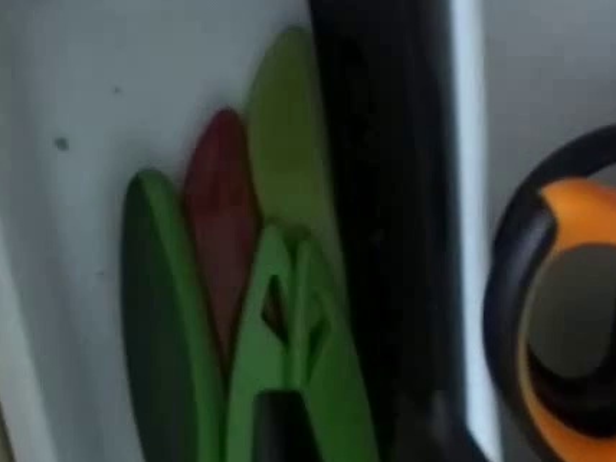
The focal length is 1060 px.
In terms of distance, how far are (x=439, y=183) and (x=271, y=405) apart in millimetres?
70

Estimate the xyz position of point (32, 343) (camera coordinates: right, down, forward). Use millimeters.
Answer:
(-55, 22, 207)

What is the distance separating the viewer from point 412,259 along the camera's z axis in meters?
0.223

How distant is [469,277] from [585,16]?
2.58 inches

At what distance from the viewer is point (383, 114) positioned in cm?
21.8

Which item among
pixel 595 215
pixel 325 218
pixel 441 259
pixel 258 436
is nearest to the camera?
pixel 258 436

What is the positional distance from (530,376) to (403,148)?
54 millimetres

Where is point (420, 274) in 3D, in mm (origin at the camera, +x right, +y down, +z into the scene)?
(22, 9, 221)

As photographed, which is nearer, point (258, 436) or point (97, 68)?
point (258, 436)

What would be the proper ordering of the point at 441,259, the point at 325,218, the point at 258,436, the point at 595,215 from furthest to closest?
the point at 325,218 → the point at 441,259 → the point at 595,215 → the point at 258,436

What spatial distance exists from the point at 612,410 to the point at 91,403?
11.7cm

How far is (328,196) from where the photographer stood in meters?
0.242

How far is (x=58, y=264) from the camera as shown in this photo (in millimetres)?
236

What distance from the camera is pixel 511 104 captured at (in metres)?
0.243

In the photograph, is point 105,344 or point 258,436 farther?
point 105,344

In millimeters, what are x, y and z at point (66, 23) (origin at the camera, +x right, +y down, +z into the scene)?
(-51, -43, 223)

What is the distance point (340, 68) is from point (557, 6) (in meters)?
0.048

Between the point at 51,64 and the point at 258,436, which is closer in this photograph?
the point at 258,436

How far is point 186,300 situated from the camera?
23.9 centimetres

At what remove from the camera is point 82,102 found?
229 millimetres

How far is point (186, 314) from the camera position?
0.240 meters

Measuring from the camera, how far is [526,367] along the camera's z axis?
0.219m

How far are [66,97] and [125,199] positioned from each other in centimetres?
2.6
